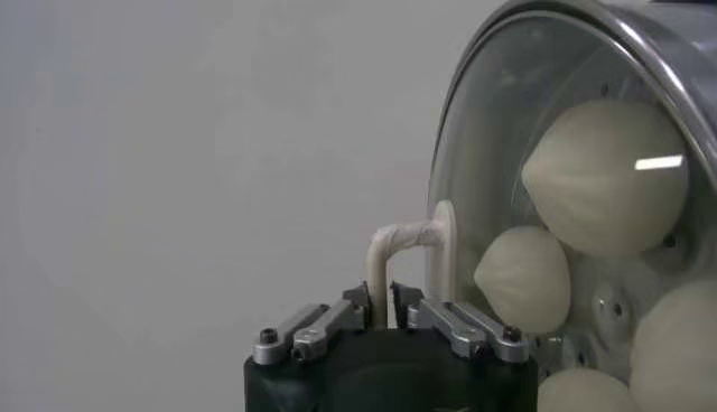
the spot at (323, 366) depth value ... 6 inches.
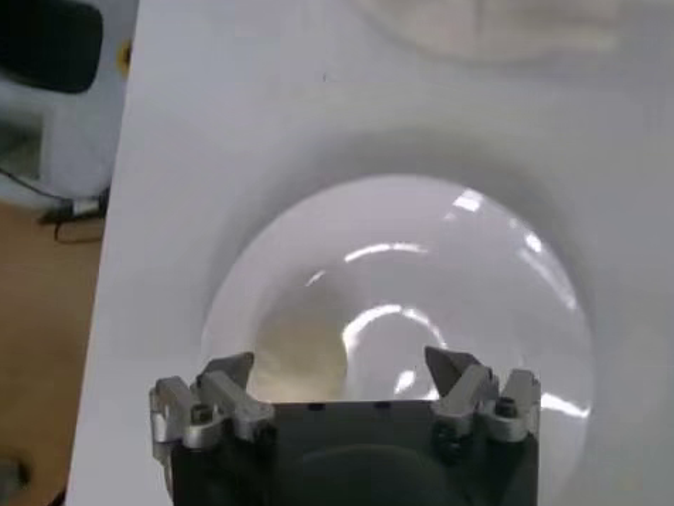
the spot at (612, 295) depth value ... 16 inches.
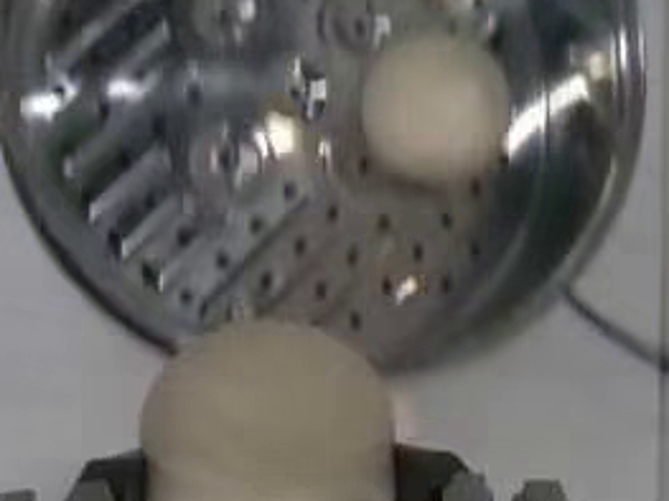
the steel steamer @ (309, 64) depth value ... 17 inches.
